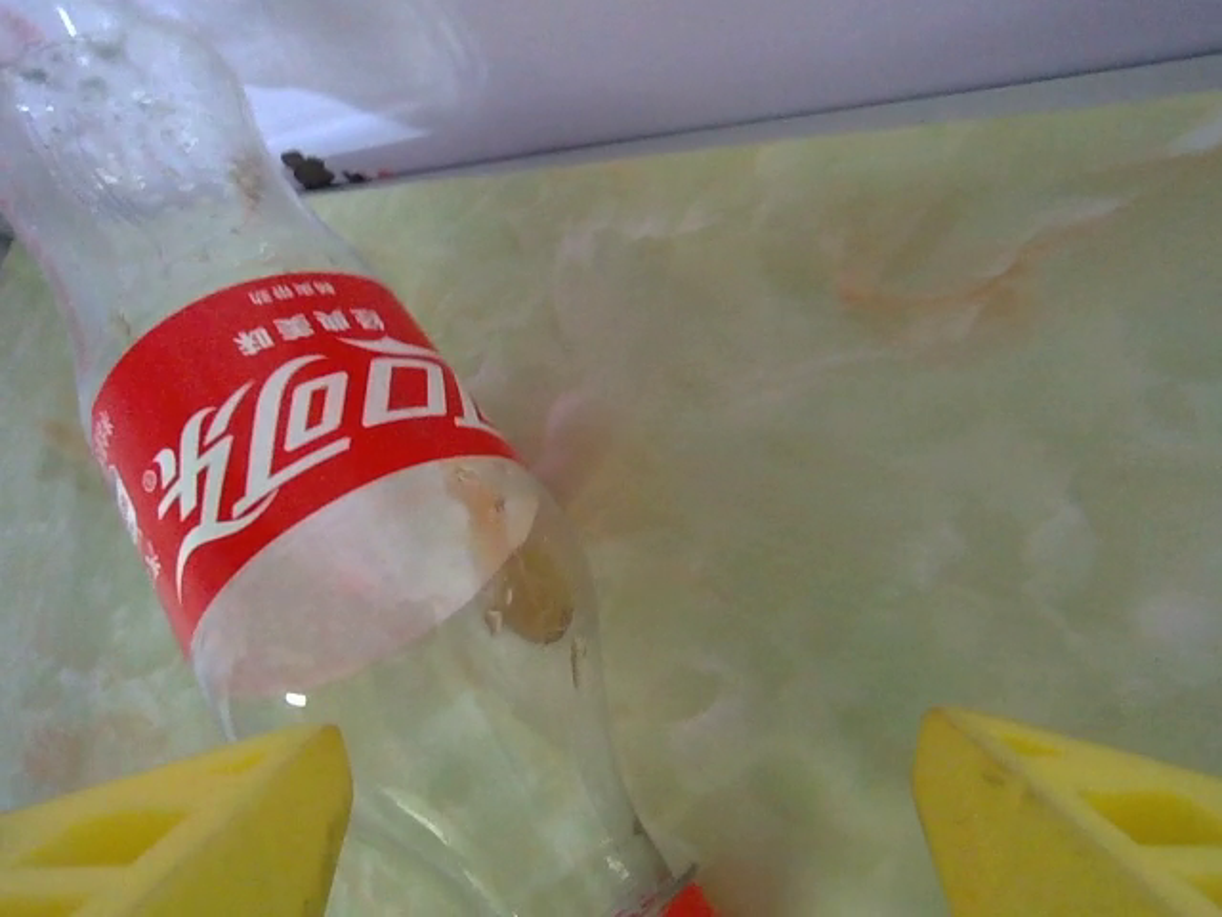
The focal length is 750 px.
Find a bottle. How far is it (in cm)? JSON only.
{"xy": [363, 564], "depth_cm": 10.1}
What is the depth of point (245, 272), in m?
0.120
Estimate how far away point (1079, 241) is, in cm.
11.4
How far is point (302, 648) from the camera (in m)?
0.100
